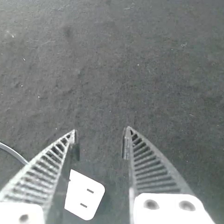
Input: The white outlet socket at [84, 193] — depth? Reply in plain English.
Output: The camera's distance to the white outlet socket at [84, 193] comes out to 17.7 cm.
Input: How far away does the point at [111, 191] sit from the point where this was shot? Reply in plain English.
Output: The camera sees the point at [111, 191] at a depth of 18.9 cm.
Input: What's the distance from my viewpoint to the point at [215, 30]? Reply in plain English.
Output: The point at [215, 30] sits 26.6 cm from the camera.
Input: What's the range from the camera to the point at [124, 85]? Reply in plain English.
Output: The distance from the camera to the point at [124, 85] is 23.7 cm.
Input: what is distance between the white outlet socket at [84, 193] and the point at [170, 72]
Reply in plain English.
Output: The 3D distance between the white outlet socket at [84, 193] and the point at [170, 72] comes to 15.7 cm.
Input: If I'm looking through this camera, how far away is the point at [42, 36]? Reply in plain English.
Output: The z-distance from the camera to the point at [42, 36] is 27.6 cm.
